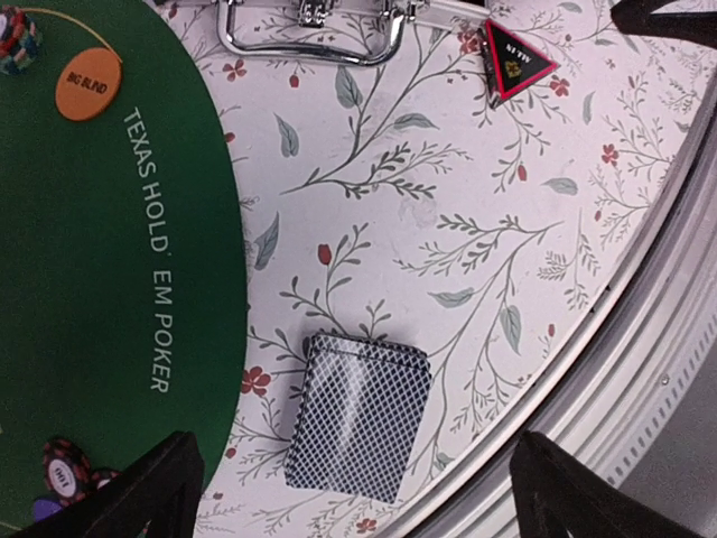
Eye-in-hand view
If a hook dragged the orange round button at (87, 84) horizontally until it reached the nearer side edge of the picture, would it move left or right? Left
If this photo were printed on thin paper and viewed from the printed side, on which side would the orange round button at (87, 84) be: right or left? Left
